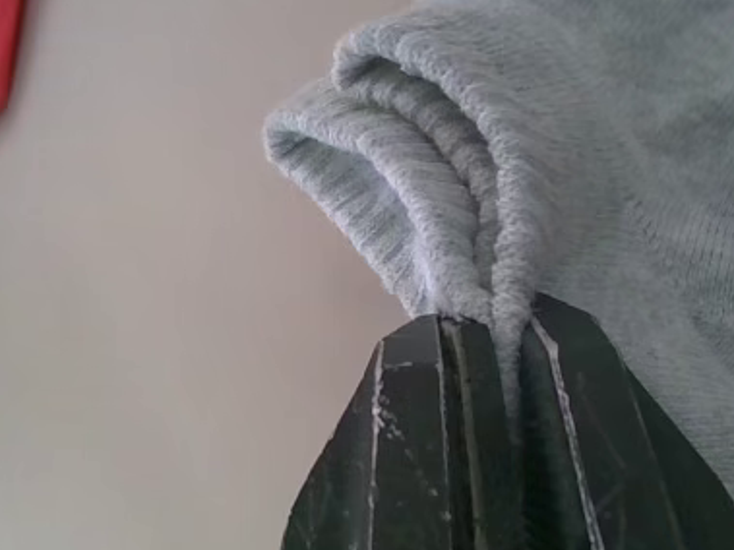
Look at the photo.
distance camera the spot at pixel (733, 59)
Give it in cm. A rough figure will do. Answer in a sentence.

Measured from the camera, the spot at pixel (733, 59) is 12 centimetres away.

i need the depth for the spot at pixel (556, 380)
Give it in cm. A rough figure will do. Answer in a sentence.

The spot at pixel (556, 380) is at a depth of 7 centimetres.

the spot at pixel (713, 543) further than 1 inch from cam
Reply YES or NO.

YES

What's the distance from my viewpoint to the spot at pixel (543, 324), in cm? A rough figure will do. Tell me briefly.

The spot at pixel (543, 324) sits 8 centimetres from the camera.

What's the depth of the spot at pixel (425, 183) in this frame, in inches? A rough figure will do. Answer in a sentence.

Looking through the camera, the spot at pixel (425, 183) is about 4 inches away.

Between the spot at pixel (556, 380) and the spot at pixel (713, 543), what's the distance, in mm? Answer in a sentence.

The spot at pixel (713, 543) lies at a distance from the spot at pixel (556, 380) of about 19 millimetres.

